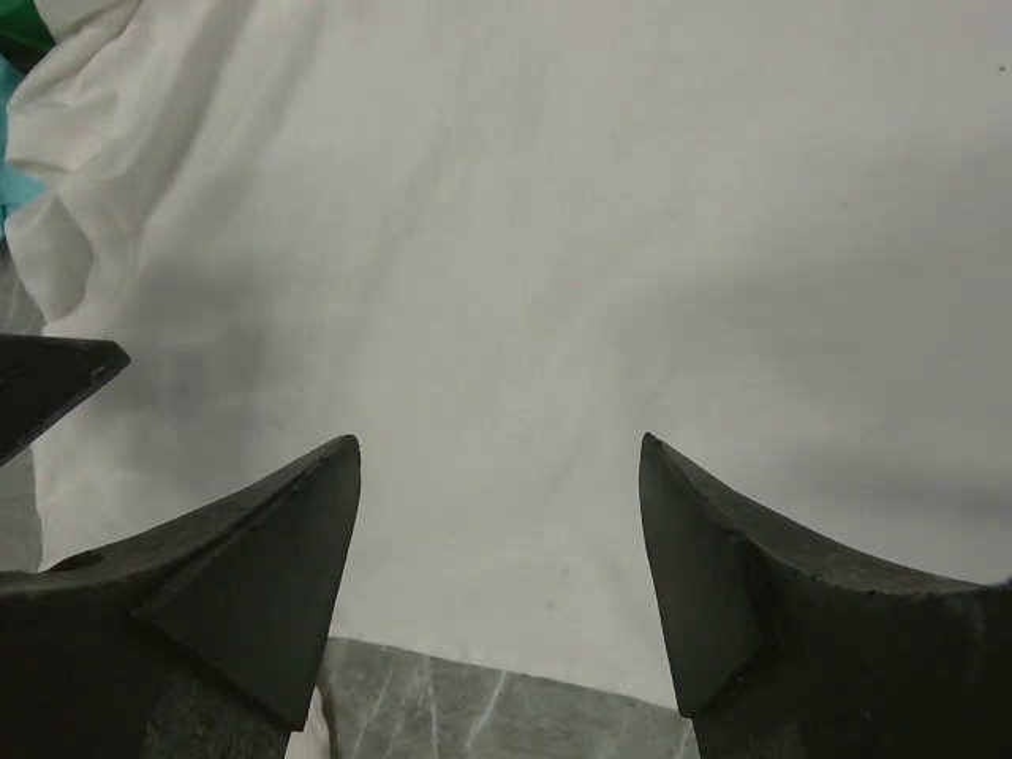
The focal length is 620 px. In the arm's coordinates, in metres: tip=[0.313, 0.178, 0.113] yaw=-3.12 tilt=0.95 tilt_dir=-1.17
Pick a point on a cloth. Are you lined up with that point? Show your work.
Cloth: at (497, 241)
Where the gripper would land if lowered straight down: (632, 420)
Gap right in the image ≈ -0.058 m
Gap up in the image ≈ 0.074 m
Image right, in the arm's axes = (cos(yaw), sin(yaw)) = (cos(-3.12), sin(-3.12)) = (-1.000, -0.022)
Image up, in the arm's axes = (-sin(yaw), cos(yaw)) = (0.022, -1.000)
Move = gap right * image right + gap up * image up = -0.058 * (-1.000, -0.022) + 0.074 * (0.022, -1.000) = (0.060, -0.073) m
Goal = tip + move = (0.313, 0.178) + (0.060, -0.073) = (0.373, 0.105) m
Length of the move = sqrt(0.060^2 + (-0.073)^2) = 0.094 m
Lined up (within 0.02 m)? 0.094 >= 0.02, so no
